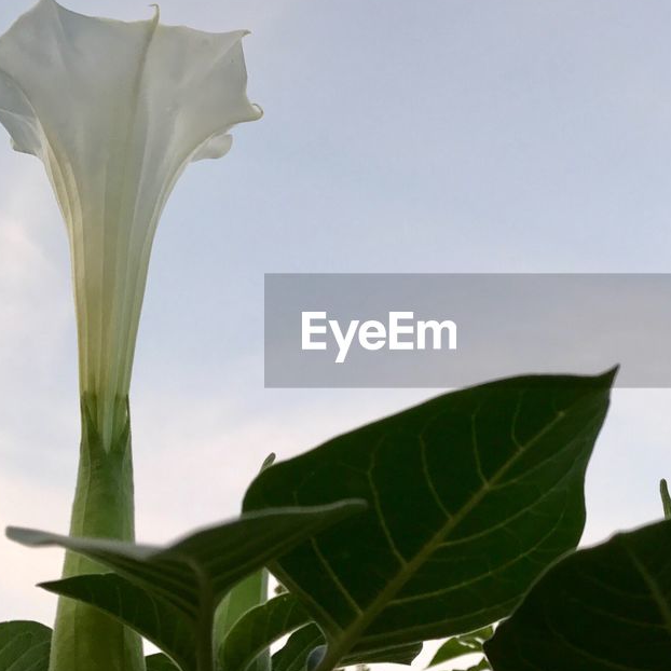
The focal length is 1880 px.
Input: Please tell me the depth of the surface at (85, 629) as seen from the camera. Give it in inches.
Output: 16.2in.
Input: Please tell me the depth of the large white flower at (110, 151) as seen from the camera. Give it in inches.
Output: 19.2in.
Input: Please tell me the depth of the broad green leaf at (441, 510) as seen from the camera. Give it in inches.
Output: 15.1in.
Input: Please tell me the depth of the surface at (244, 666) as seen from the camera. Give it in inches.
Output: 17.3in.
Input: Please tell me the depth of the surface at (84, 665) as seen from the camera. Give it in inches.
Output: 16.0in.
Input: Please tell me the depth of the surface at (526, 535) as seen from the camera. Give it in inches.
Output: 15.5in.
